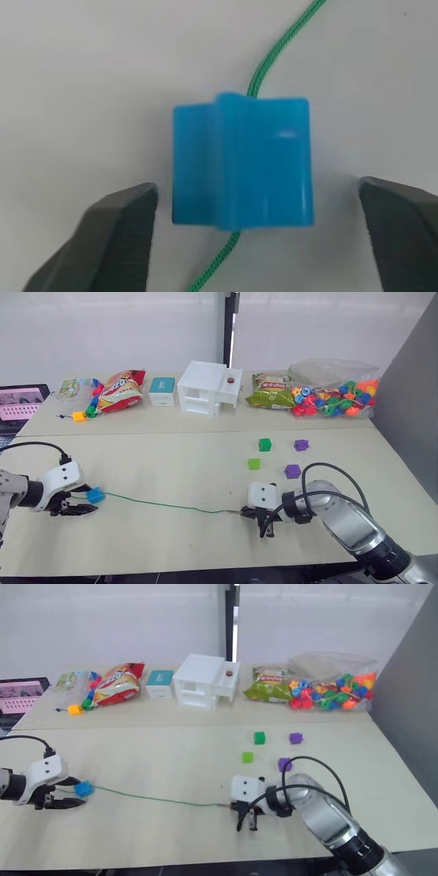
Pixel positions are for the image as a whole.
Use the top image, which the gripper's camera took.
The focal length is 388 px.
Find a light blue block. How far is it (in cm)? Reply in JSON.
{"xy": [244, 161], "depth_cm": 9.0}
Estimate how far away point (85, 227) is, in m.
0.07
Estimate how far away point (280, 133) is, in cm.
9.3
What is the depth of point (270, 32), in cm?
11.3
